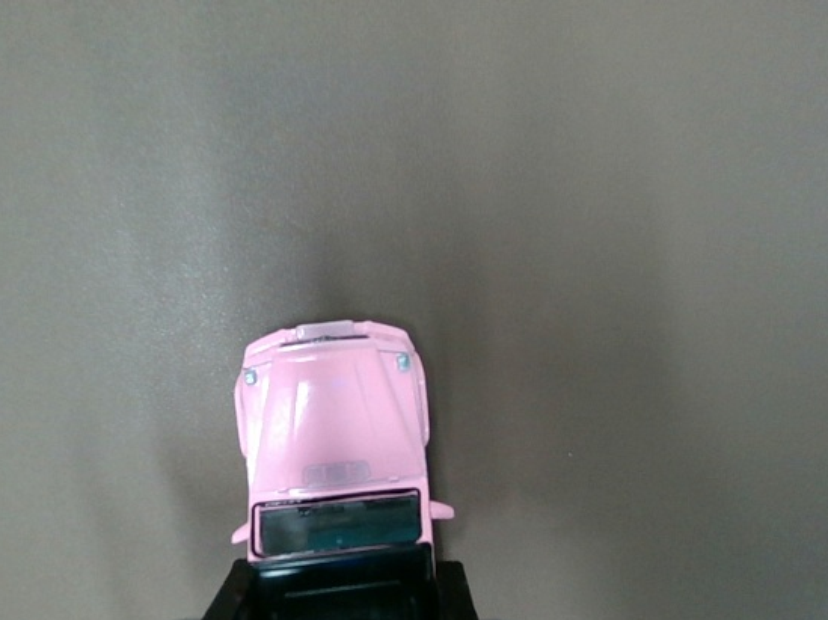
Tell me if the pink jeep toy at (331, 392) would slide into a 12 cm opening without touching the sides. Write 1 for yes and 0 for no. 1
